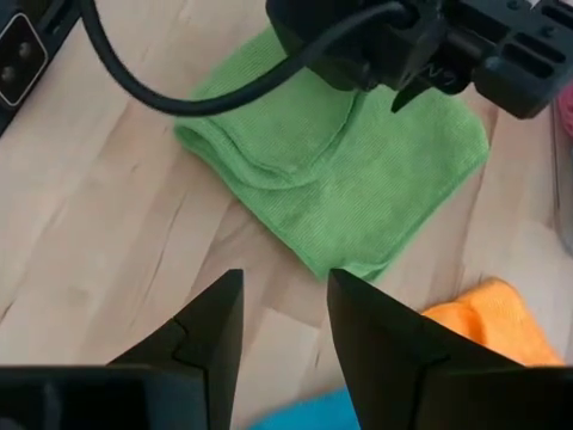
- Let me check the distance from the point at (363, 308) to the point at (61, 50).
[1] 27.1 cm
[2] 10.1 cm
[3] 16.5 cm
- 1
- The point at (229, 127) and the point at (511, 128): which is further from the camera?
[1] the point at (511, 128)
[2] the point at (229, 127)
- 1
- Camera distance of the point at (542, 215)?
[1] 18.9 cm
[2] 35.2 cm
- 2
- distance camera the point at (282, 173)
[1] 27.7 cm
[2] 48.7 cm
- 1
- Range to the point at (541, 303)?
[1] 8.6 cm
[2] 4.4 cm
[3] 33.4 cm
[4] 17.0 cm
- 3
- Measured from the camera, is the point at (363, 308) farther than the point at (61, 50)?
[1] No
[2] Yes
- 1
